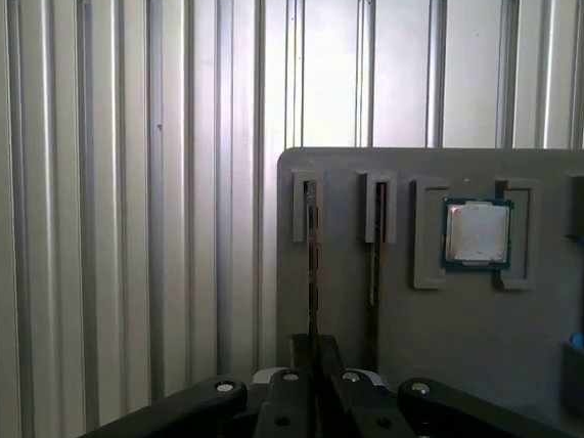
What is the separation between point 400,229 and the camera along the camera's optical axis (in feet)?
0.724

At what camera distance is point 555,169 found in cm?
22.0

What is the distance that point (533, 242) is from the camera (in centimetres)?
21.2

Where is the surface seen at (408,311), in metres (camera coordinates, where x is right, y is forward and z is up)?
(0.064, 0.224, -0.051)

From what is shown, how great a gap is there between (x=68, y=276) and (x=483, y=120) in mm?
253

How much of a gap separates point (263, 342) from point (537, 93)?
0.207m

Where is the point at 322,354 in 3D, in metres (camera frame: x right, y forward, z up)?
(0.011, 0.139, -0.047)

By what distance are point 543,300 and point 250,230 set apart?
0.167 metres

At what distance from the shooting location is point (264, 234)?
22.9cm

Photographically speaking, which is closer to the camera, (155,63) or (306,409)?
(306,409)

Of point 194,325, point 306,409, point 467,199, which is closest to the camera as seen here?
point 306,409

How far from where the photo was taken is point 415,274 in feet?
0.703

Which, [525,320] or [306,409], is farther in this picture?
[525,320]

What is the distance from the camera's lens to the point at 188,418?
0.304 ft

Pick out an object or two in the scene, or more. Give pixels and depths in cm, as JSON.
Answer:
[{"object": "ram", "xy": [313, 268], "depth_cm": 21.3}, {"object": "square processor", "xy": [477, 232], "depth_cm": 21.0}, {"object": "grey fixture", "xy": [349, 167], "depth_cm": 22.0}]

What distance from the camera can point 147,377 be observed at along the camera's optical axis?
0.234m

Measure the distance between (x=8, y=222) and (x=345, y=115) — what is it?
0.204 m

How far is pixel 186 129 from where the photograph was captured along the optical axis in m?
0.227
